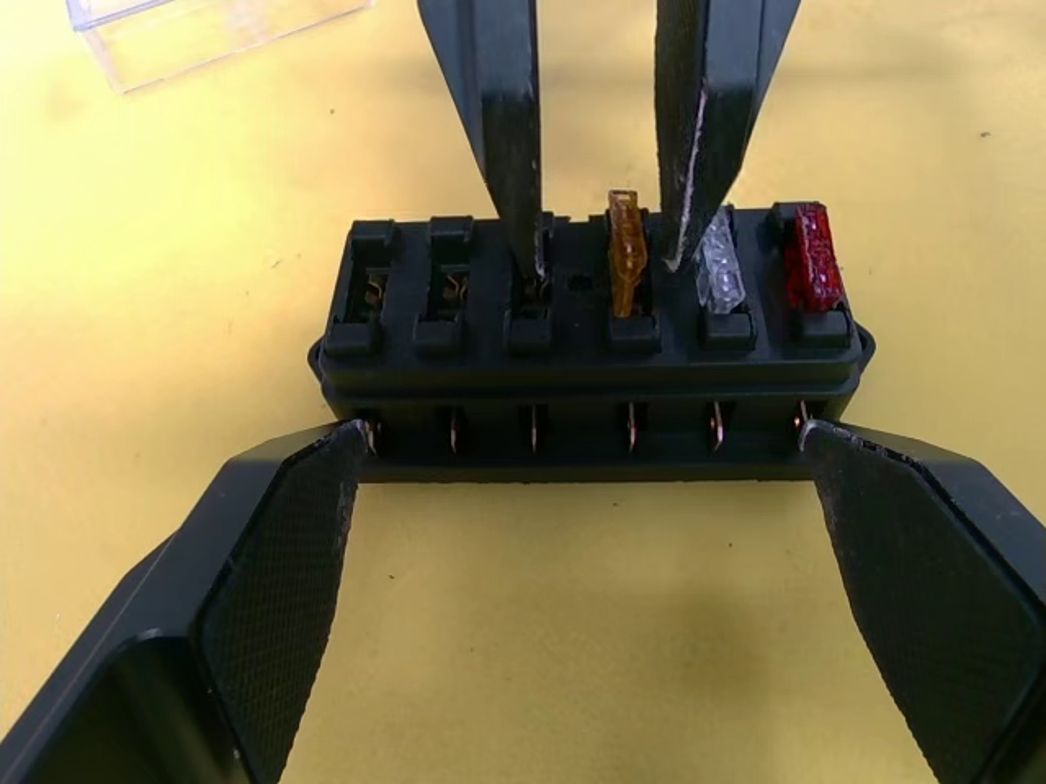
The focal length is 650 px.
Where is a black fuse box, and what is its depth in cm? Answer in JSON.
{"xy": [484, 374], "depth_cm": 10.7}
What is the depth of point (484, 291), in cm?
11.4
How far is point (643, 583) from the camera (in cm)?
11.2
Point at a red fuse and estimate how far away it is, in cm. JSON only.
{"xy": [814, 281], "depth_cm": 10.1}
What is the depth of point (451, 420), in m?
0.114
